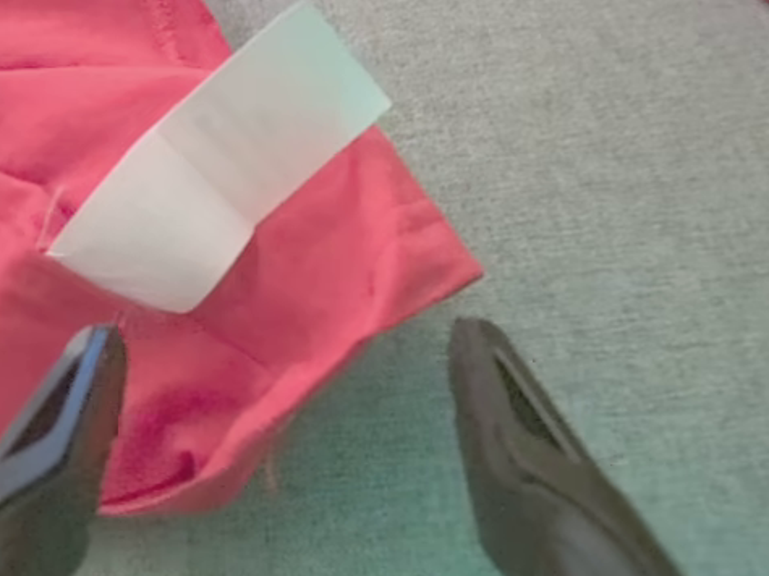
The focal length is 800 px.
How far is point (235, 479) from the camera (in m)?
0.125
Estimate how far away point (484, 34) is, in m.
0.205
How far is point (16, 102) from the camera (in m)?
0.173
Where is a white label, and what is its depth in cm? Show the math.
Pixel: (209, 173)
Opposite edges: (104, 289), (344, 42)
Apparent span = √((344 − 104)² + (289 − 42)²) = 344 px
True span ≈ 5.8 cm
Distance from the camera = focal length × true span / apparent span = 800 × 5.8 / 344 = 13.5 cm
